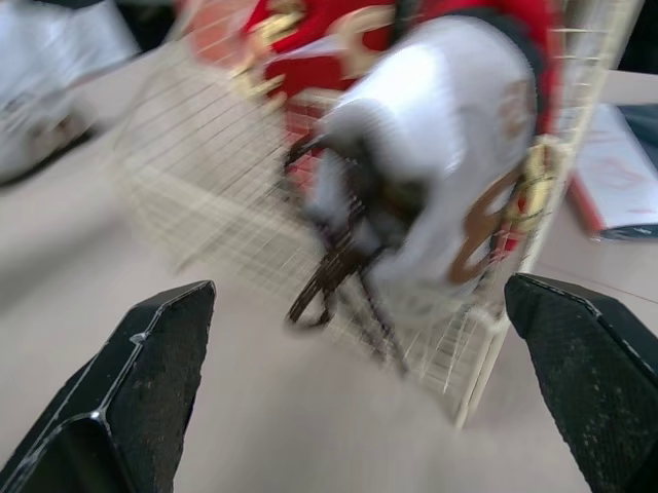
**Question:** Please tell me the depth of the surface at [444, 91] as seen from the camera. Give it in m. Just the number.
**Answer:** 0.105

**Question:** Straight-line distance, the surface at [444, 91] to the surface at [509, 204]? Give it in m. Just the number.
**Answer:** 0.062

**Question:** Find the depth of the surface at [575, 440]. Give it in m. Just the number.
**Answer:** 0.075

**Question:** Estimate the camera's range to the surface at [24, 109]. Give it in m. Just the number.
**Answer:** 0.450

